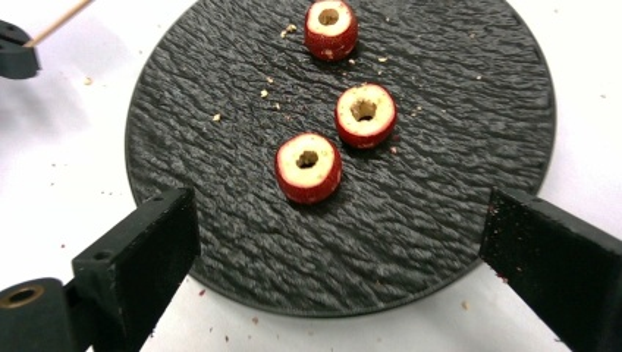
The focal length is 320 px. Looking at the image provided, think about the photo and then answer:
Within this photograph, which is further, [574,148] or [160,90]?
[160,90]

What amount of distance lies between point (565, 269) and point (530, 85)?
10.5 cm

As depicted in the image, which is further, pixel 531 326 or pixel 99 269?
pixel 531 326

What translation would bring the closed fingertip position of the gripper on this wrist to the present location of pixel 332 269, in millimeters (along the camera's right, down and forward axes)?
(0, 30, 19)

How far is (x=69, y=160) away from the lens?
196 mm

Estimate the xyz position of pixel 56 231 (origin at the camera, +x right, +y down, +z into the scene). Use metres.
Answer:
(-0.143, 0.031, 0.179)

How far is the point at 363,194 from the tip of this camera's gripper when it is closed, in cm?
3.8

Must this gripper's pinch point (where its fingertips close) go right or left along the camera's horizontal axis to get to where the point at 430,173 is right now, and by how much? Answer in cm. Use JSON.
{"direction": "right", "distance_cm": 4.5}

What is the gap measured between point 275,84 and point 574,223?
5.85 inches

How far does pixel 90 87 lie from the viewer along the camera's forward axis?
0.22m

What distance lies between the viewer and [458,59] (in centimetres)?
15.9

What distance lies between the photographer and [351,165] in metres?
0.15

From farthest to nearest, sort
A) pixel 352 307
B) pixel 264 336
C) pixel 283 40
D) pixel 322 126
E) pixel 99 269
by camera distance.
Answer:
pixel 283 40 → pixel 322 126 → pixel 264 336 → pixel 352 307 → pixel 99 269

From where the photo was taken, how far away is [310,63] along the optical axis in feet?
0.59

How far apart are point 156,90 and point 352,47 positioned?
0.367ft

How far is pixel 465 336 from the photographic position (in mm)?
130

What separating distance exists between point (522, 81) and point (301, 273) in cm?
13.1

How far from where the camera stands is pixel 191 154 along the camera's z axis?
0.548ft

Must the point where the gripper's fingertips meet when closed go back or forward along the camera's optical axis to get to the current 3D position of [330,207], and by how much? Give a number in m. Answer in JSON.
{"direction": "forward", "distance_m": 0.035}

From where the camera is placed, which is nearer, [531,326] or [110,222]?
[531,326]

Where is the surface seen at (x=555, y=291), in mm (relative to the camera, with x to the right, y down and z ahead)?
(55, 26, 71)

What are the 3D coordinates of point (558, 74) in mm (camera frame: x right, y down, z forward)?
(130, -54, 165)

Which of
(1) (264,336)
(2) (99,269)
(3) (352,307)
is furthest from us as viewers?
(1) (264,336)

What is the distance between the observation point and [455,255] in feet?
0.40

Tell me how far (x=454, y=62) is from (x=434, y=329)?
126 millimetres

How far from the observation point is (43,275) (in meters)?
0.17

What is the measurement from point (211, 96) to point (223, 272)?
99 millimetres
